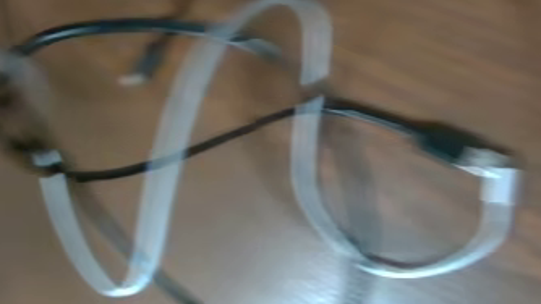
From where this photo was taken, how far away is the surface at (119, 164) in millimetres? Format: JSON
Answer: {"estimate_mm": 357}
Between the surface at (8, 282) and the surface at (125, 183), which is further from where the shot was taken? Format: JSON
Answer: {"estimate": "surface at (8, 282)"}
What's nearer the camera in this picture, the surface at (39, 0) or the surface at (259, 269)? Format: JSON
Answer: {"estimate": "surface at (259, 269)"}
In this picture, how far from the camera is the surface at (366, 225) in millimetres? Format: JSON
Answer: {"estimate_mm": 277}
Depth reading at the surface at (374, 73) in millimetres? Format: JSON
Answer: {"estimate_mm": 275}
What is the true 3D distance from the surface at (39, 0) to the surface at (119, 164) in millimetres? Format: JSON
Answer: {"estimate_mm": 138}
